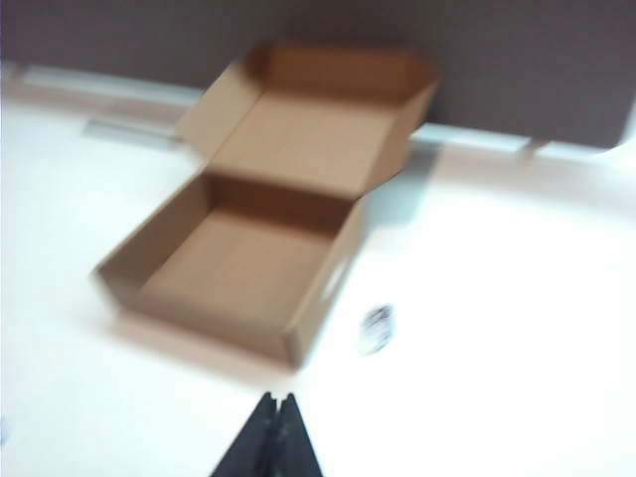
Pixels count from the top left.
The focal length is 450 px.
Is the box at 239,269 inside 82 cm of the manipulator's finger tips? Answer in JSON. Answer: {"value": true}
